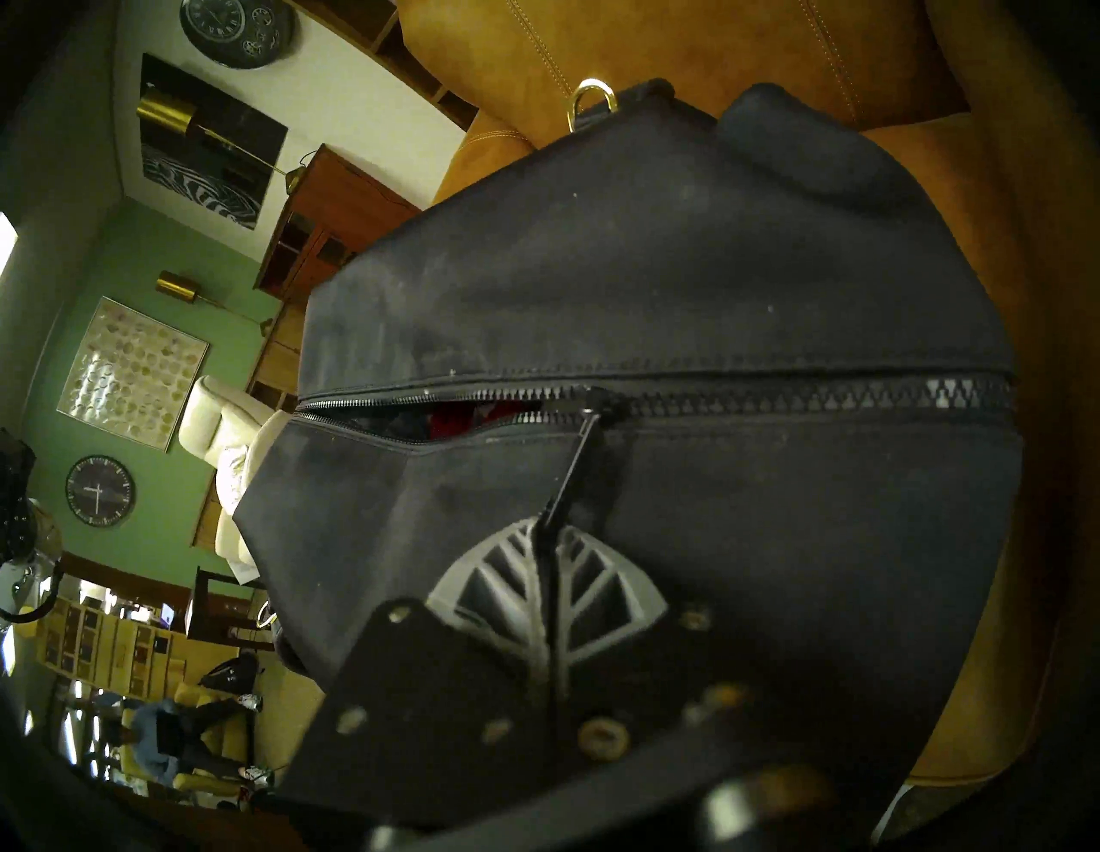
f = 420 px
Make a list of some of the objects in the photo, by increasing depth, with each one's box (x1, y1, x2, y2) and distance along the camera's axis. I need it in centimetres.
wooden shelf unit: [288, 0, 477, 131]; 122.2 cm
red wooden cabinet: [255, 146, 420, 304]; 218.1 cm
white leather armchair: [178, 376, 290, 584]; 233.8 cm
framed wall art: [140, 54, 287, 230]; 253.8 cm
black backpack: [199, 652, 259, 695]; 274.2 cm

